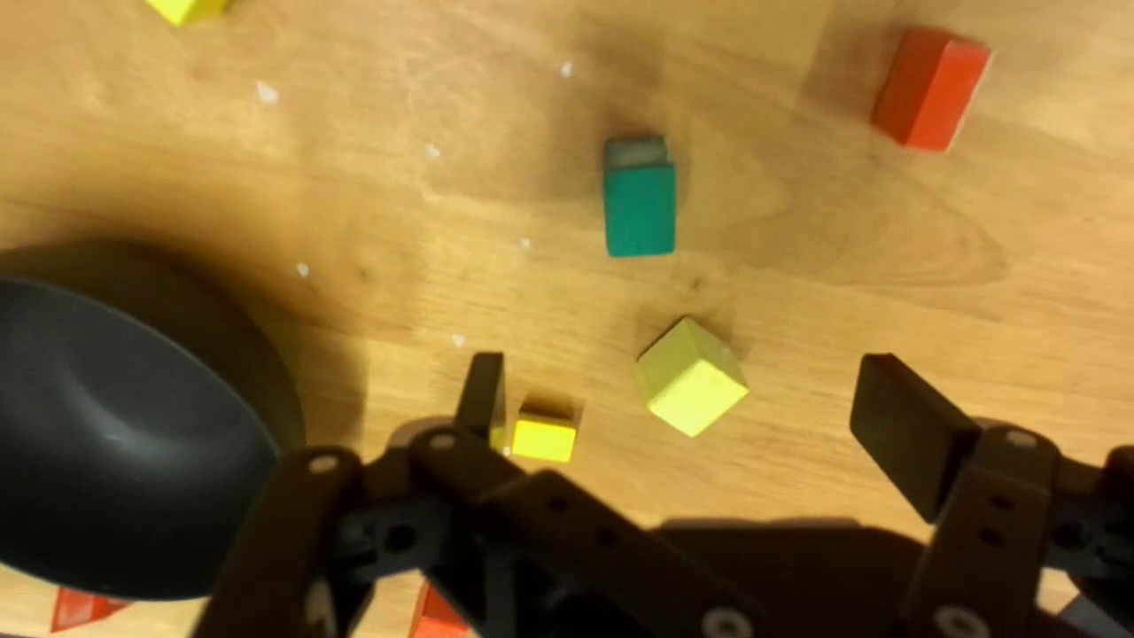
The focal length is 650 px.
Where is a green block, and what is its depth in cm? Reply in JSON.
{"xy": [640, 178], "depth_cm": 22.0}
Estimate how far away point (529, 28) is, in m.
0.23
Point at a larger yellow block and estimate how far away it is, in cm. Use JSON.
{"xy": [687, 370], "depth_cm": 26.4}
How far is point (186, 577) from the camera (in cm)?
30.0
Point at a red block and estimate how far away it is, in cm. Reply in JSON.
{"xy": [939, 67], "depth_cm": 20.3}
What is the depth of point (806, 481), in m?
0.34
